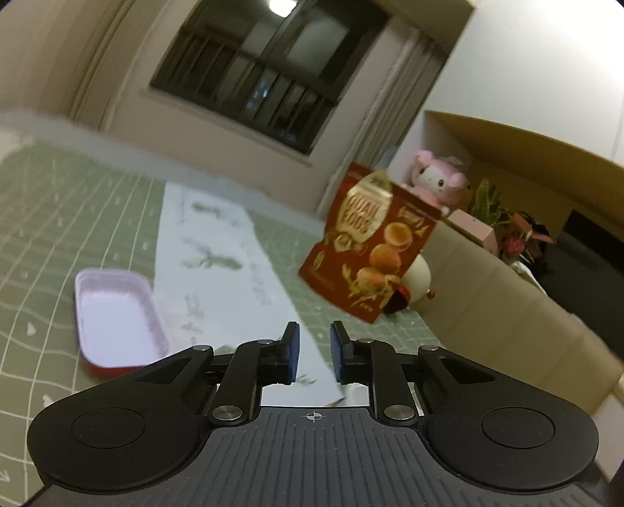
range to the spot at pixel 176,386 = 6.7 cm
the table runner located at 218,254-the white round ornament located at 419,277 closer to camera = the table runner
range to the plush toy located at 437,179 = 141.9 cm
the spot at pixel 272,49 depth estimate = 179.0 cm
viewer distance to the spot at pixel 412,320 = 90.0 cm
